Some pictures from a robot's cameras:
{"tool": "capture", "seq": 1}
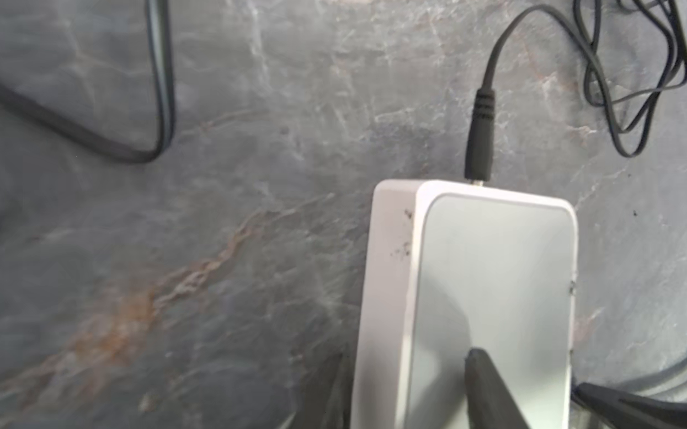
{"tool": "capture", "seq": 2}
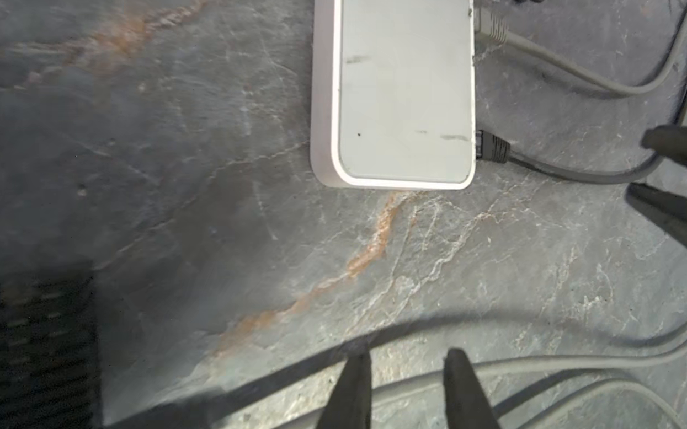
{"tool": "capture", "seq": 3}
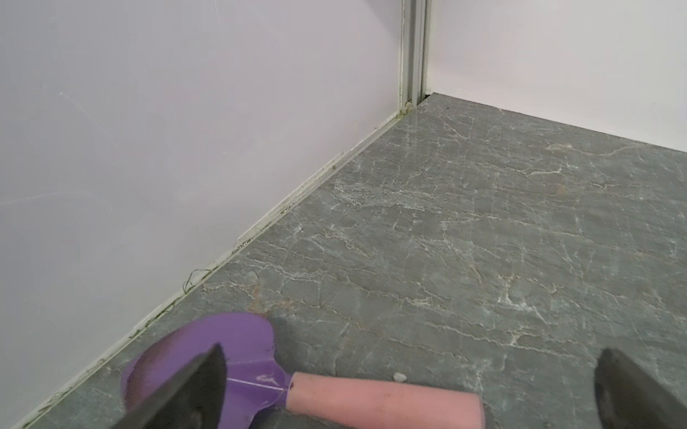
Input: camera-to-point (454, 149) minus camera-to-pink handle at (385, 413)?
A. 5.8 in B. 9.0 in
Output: B
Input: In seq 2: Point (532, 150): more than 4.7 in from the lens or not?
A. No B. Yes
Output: B
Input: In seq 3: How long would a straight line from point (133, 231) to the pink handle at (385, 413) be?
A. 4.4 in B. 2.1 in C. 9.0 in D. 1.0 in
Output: C
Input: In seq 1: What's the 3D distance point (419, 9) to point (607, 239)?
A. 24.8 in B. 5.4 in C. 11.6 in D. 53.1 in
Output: B
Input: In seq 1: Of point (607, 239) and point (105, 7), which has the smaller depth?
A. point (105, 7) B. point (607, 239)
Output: A
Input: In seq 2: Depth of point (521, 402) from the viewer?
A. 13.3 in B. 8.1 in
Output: B
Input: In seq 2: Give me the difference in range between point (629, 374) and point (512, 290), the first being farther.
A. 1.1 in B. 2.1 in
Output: B
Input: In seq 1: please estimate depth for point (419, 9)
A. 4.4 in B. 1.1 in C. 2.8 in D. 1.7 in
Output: A
